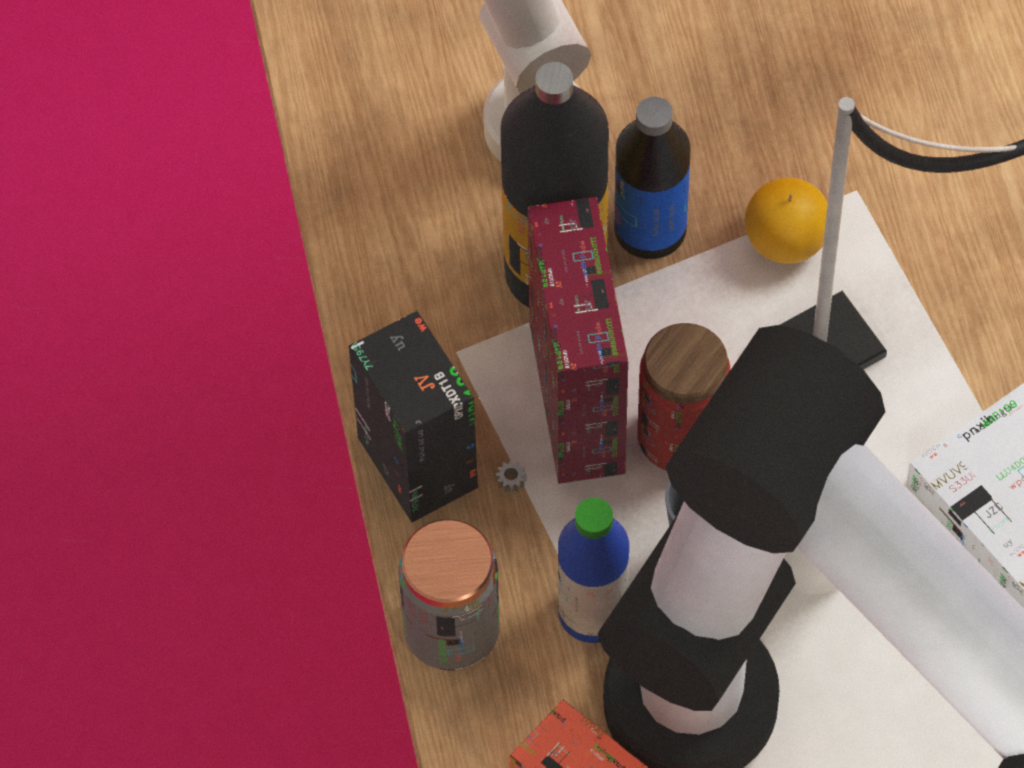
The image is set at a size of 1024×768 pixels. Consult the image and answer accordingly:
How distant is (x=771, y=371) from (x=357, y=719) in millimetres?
1560

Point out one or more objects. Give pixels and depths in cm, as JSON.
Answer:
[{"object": "jar", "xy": [676, 386], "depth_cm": 332.0}, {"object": "bottle", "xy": [652, 182], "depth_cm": 342.0}]

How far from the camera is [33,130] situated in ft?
15.233

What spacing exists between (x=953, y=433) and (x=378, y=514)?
19.02 inches

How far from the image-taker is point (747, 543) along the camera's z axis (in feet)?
9.430

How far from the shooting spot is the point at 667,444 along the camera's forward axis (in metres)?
3.392

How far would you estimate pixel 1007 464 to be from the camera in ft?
11.156

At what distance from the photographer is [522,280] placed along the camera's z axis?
136.98 inches

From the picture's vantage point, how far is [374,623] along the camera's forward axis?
4.356 m

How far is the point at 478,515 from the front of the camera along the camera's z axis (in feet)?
11.235

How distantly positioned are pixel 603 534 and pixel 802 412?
0.442 metres

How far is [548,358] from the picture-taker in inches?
131.40

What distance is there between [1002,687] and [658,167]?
724 millimetres

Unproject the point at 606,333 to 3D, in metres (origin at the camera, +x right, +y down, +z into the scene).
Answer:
(0.075, -0.040, 3.272)

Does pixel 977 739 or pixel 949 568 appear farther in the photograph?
pixel 977 739

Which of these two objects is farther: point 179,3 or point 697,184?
point 179,3

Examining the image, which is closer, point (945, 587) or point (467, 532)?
point (945, 587)

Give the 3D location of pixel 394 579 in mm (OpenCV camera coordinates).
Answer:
(-97, 162, 3398)
